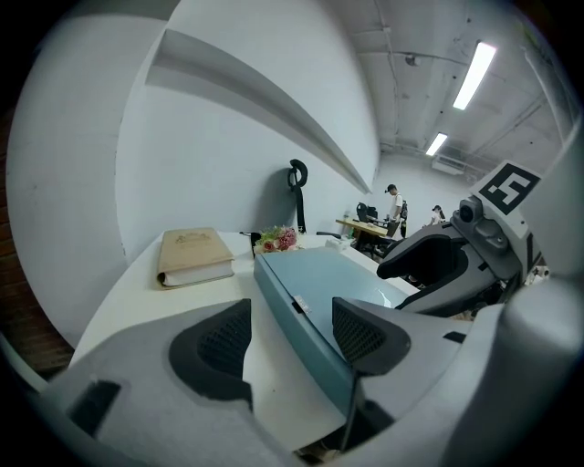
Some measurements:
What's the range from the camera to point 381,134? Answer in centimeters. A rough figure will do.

Around 303 centimeters.

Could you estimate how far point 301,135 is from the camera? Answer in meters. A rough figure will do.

Around 0.96 meters.

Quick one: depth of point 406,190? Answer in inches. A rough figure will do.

I'd say 149 inches.

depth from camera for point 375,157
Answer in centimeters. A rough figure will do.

Looks like 323 centimeters.

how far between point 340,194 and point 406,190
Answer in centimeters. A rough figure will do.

Roughly 364 centimeters.

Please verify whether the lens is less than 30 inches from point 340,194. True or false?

False.

